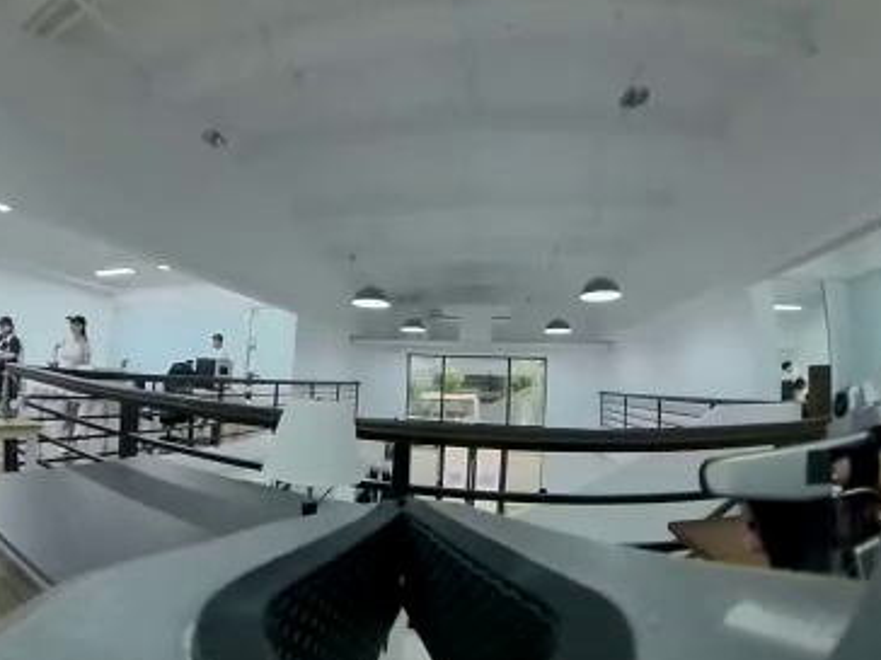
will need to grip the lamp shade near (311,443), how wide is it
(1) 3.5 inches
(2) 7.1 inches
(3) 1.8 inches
2
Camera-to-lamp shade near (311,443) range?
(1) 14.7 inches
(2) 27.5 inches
2
